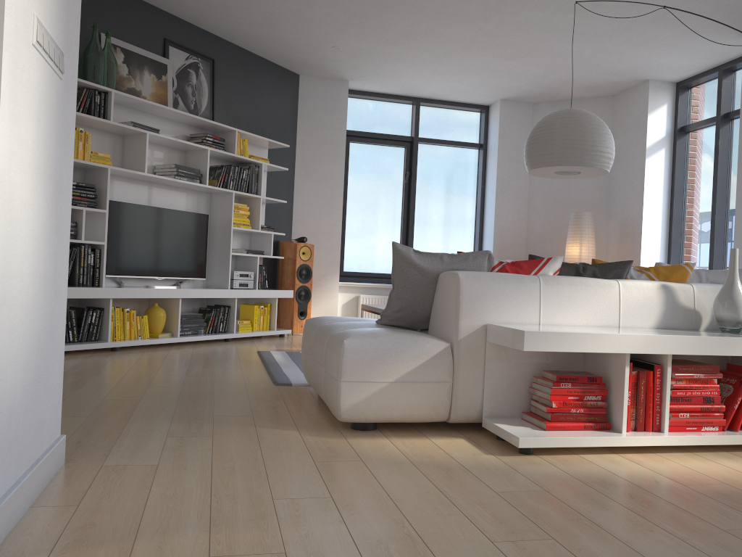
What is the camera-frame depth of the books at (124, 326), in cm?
520.3
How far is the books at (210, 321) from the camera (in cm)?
606.4
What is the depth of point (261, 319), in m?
6.62
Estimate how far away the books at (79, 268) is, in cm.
500.8
